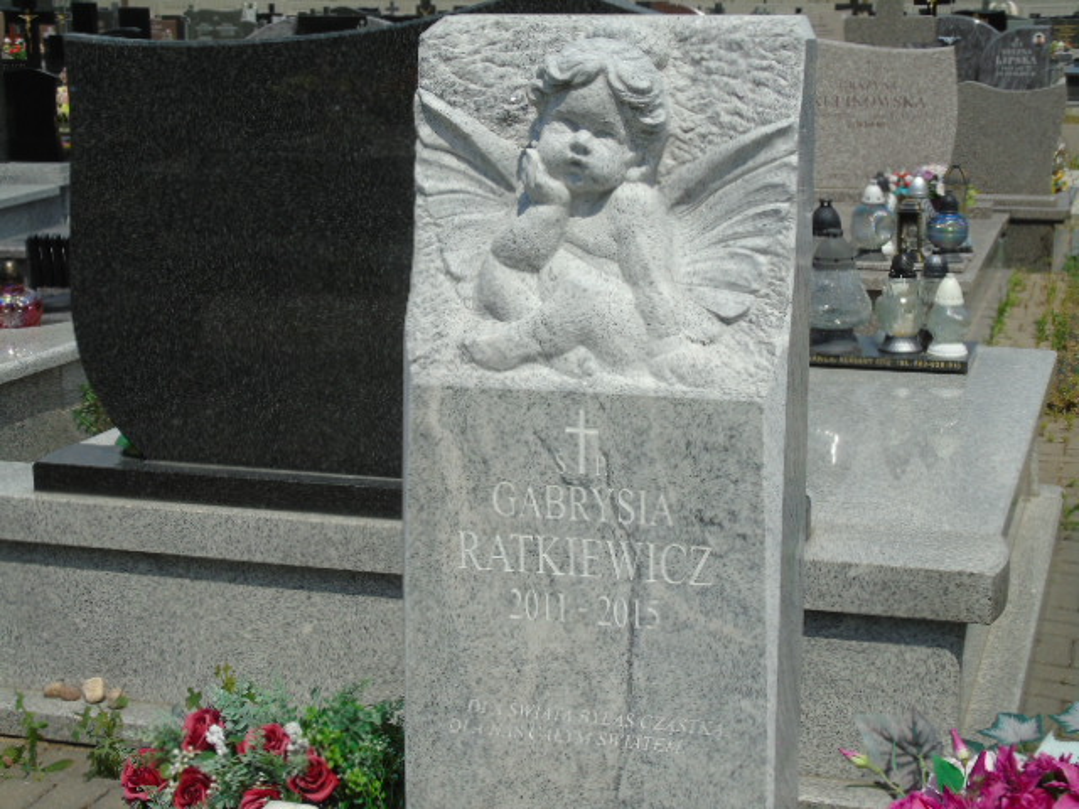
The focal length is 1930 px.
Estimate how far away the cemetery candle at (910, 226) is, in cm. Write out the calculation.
Edge pixels: (918, 199), (916, 263)
Actual size ≈ 24.7 cm
Size in the image = √((918 − 916)² + (263 − 199)²) = 64 px
Depth = focal length × actual size / size in the image = 1930 × 24.7 / 64 = 744.9 cm
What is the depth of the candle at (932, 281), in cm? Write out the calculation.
Edge pixels: (933, 250), (925, 322)
Actual size ≈ 19.8 cm
Size in the image = √((933 − 925)² + (322 − 250)²) = 72 px
Depth = focal length × actual size / size in the image = 1930 × 19.8 / 72 = 530.8 cm
